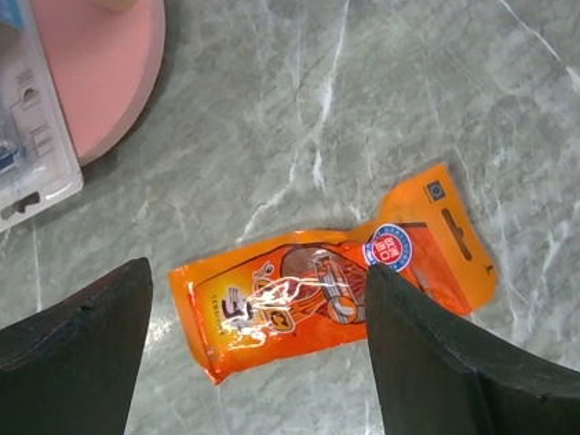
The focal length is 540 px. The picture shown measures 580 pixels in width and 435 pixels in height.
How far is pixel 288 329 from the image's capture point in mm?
302

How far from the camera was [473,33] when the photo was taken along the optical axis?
29.0 cm

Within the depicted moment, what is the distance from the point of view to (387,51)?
0.305m

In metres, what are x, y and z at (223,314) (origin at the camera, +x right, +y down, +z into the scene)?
(-0.038, 0.056, 0.313)

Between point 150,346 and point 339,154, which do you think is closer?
point 339,154

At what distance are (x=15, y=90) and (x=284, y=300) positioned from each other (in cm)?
22.8

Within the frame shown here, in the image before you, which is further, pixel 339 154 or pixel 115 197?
pixel 115 197

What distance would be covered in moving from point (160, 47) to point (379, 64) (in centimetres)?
13.5

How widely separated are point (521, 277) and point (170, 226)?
20.9 cm

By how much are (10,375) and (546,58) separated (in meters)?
0.285

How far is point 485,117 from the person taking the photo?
0.287 meters

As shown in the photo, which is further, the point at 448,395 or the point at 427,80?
the point at 427,80

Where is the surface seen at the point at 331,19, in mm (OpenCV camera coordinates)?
(24, -116, 316)

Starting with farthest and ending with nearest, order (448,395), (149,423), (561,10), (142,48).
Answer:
(149,423)
(142,48)
(561,10)
(448,395)

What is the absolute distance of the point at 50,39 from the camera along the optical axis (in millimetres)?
348

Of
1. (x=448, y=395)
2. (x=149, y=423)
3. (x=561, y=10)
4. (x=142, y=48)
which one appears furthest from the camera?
(x=149, y=423)

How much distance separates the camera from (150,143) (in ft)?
1.162

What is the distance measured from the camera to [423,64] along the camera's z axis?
0.978 feet

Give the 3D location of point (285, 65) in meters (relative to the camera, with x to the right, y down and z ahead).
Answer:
(-0.003, -0.092, 0.325)

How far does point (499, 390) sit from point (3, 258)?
406mm

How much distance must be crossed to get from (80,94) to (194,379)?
19.5cm

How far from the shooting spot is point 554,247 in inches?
10.84

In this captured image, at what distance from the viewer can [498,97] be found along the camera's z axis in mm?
285
